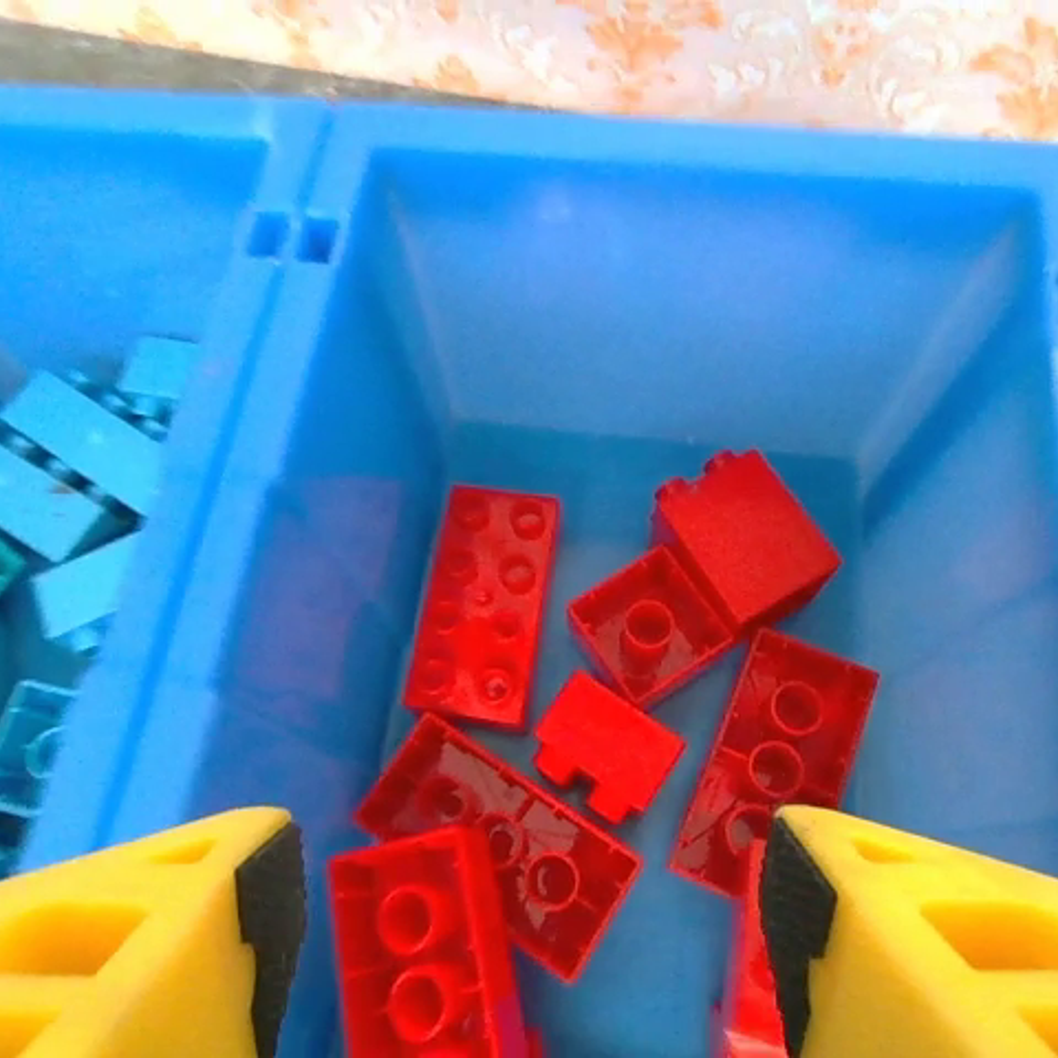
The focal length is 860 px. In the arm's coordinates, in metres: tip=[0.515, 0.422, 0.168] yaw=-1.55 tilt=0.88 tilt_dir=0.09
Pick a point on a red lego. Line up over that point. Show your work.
Red lego: at (567, 876)
Going straight down, the gripper lands at: (575, 879)
Offset right in the picture ≈ -0.002 m
Offset up in the picture ≈ 0.000 m
Picture right, in the arm's axes = (cos(yaw), sin(yaw)) = (cos(-1.55), sin(-1.55)) = (0.021, -1.000)
Picture up, in the arm's axes = (-sin(yaw), cos(yaw)) = (1.000, 0.021)
Move = offset right × picture right + offset up × picture up = -0.002 × (0.021, -1.000) + 0.000 × (1.000, 0.021) = (0.000, 0.002) m
Goal = tip + move = (0.515, 0.422) + (0.000, 0.002) = (0.515, 0.424) m
Length of the move = √(0.000² + 0.002²) = 0.002 m
Lined up before the move (within 0.02 m)? 0.002 < 0.02, so yes
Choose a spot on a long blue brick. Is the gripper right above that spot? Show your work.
Long blue brick: at (62, 419)
Going straight down, the gripper lands at: (575, 879)
Offset right in the picture ≈ -0.144 m
Offset up in the picture ≈ 0.122 m
Picture right, in the arm's axes = (cos(yaw), sin(yaw)) = (cos(-1.55), sin(-1.55)) = (0.021, -1.000)
Picture up, in the arm's axes = (-sin(yaw), cos(yaw)) = (1.000, 0.021)
Move = offset right × picture right + offset up × picture up = -0.144 × (0.021, -1.000) + 0.122 × (1.000, 0.021) = (0.119, 0.147) m
Goal = tip + move = (0.515, 0.422) + (0.119, 0.147) = (0.634, 0.569) m
Length of the move = √(0.119² + 0.147²) = 0.189 m
Lined up (within 0.02 m)? 0.189 ≥ 0.02, so no
